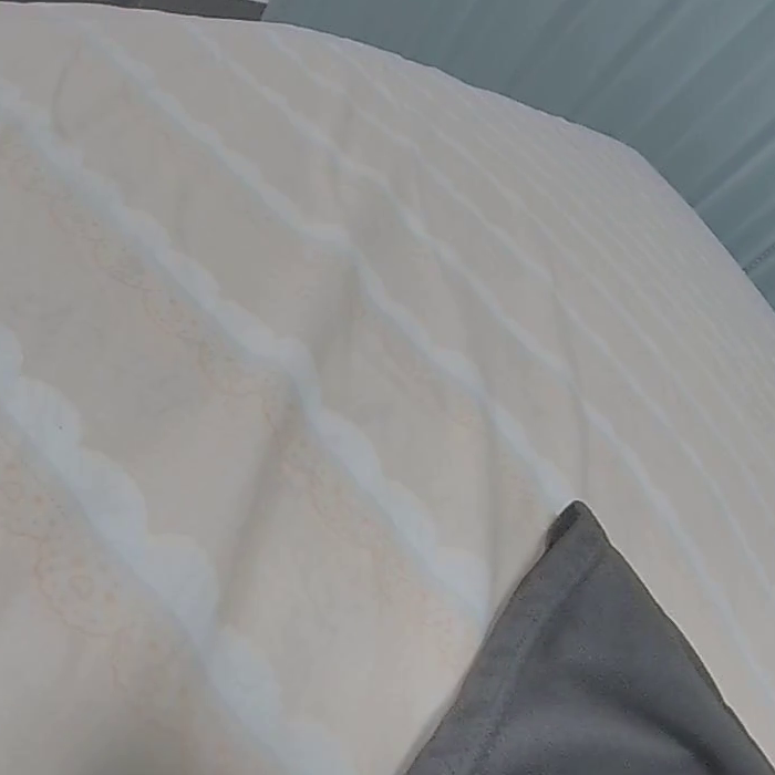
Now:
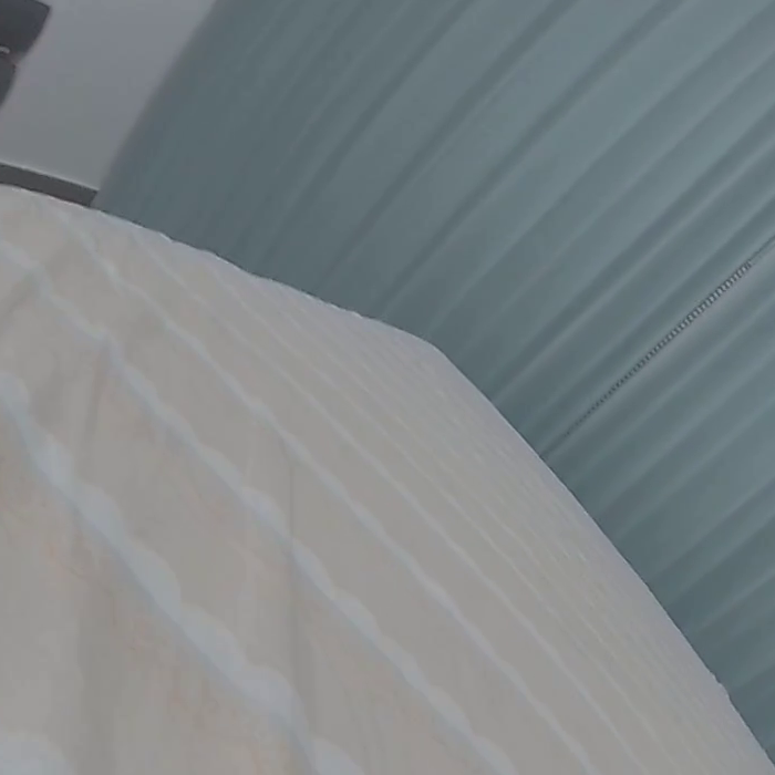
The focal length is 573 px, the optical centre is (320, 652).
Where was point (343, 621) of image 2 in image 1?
[592, 349]
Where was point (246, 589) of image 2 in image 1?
[536, 317]
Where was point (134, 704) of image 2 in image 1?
[496, 359]
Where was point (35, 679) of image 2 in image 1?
[450, 336]
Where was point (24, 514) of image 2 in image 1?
[417, 256]
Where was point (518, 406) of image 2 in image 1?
[721, 218]
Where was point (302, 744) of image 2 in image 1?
[577, 404]
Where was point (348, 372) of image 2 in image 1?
[568, 177]
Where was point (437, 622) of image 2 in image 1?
[650, 368]
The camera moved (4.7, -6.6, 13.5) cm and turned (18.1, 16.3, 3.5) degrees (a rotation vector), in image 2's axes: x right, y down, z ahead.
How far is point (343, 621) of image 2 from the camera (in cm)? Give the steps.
Match in image 1: (592, 349)
Lens distortion: too large to triangulate
Estimated depth ≈ 22.6 cm
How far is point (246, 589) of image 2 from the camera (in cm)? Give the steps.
Match in image 1: (536, 317)
Lens distortion: too large to triangulate
Estimated depth ≈ 19.9 cm
